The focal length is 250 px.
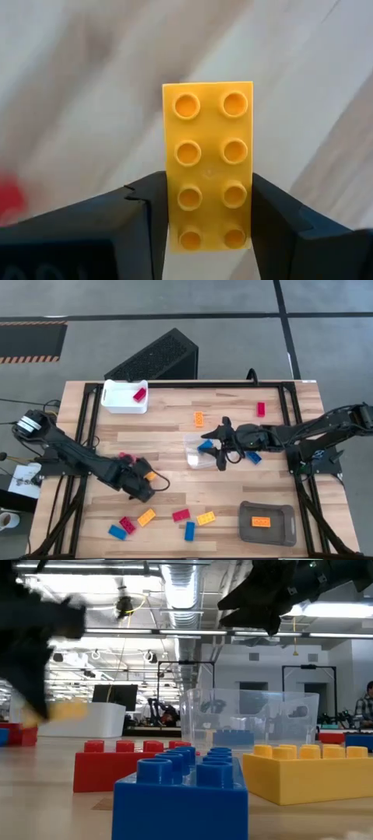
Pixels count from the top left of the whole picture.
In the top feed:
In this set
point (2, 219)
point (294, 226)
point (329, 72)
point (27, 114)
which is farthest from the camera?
point (329, 72)

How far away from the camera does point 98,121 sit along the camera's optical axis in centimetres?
15.5

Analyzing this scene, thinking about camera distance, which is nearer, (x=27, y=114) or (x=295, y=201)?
(x=295, y=201)

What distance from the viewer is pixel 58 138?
151mm

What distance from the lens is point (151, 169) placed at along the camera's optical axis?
155 mm

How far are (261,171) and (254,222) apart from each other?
89mm

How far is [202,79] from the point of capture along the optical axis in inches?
6.44

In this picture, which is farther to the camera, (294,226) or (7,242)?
(294,226)

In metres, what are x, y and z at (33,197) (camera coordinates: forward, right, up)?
(0.147, -0.091, -0.034)

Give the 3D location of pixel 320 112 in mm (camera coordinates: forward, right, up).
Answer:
(169, 89, 18)

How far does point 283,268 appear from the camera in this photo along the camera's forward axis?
6.1cm

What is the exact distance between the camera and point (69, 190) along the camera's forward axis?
14.9 centimetres

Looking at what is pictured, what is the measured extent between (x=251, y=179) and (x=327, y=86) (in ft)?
0.379

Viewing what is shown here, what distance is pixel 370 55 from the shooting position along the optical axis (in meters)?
0.177

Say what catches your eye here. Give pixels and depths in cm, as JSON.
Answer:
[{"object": "yellow block", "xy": [208, 163], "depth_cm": 9.6}]

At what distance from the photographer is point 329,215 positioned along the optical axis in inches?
6.41

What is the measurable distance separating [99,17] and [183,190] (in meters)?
0.130

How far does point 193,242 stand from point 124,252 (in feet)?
0.217
